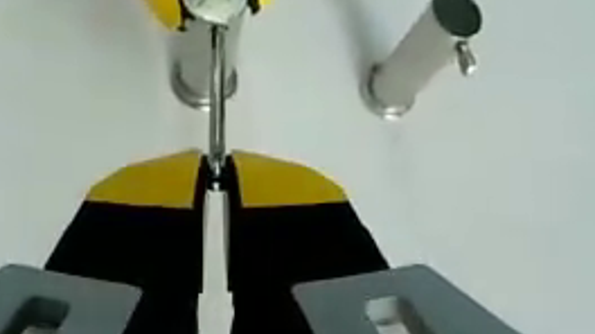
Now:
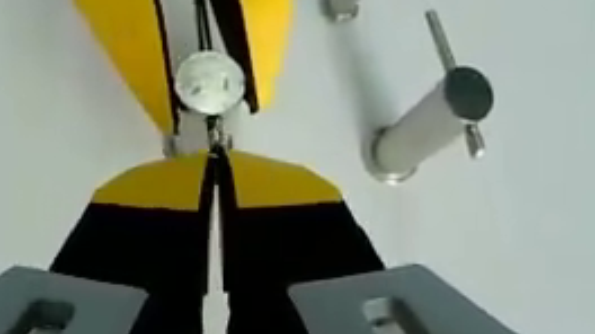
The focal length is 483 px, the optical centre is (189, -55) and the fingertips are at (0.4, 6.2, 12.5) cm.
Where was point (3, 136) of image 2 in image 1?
[12, 86]
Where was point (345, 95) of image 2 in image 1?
[342, 39]
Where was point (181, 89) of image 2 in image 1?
out of view
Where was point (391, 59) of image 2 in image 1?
out of view
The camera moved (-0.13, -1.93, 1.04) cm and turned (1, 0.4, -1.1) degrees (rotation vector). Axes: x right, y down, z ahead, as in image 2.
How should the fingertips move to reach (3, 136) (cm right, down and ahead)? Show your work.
In image 1: (12, 86)
Lens distortion: too large to triangulate
Estimated depth ≈ 17.2 cm
Right of the camera ≈ -7.5 cm
Down from the camera ≈ 7.6 cm
From the fingertips = (right, down, depth) - fingertips = (-7.5, 7.6, 17.2) - (0.4, 6.2, 12.5) = (-7.9, 1.4, 4.7) cm
Between the fingers? no
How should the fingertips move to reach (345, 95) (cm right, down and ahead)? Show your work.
In image 1: (342, 39)
Lens distortion: too large to triangulate
Estimated depth ≈ 19.1 cm
Right of the camera ≈ 6.6 cm
Down from the camera ≈ 6.4 cm
From the fingertips = (right, down, depth) - fingertips = (6.6, 6.4, 19.1) - (0.4, 6.2, 12.5) = (6.2, 0.2, 6.6) cm
Between the fingers? no
